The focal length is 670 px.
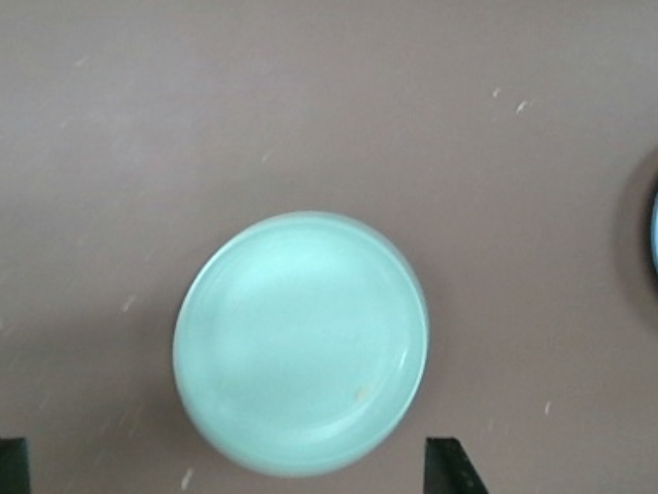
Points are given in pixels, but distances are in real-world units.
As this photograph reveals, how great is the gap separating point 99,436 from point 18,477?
0.390 metres

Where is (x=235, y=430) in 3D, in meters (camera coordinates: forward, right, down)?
(0.521, -0.073, 0.141)

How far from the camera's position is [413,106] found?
55.1cm

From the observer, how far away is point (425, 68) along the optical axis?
551 millimetres

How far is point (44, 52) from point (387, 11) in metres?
0.272

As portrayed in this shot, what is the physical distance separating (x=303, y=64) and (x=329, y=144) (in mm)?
66

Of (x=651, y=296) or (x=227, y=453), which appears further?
(x=651, y=296)

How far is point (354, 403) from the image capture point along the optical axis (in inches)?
21.57

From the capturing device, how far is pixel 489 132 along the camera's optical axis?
570 mm

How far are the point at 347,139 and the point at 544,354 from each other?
25.3 cm

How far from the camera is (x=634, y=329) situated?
61.9 centimetres

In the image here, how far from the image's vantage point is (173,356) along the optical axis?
49.8 cm

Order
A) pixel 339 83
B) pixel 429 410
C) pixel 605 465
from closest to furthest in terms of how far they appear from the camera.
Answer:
1. pixel 339 83
2. pixel 429 410
3. pixel 605 465

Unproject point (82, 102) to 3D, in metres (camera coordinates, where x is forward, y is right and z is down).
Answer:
(0.483, -0.186, -0.108)

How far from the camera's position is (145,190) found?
0.500 m

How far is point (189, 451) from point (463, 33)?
0.404m

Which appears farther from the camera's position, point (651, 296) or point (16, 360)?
point (651, 296)

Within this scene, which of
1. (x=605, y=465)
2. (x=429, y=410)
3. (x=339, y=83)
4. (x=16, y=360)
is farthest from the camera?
(x=605, y=465)

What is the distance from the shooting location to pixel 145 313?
508mm

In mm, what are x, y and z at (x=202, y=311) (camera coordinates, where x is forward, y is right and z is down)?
(507, -96, 49)

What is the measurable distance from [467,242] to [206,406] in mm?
250

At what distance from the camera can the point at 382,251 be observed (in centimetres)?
53.4
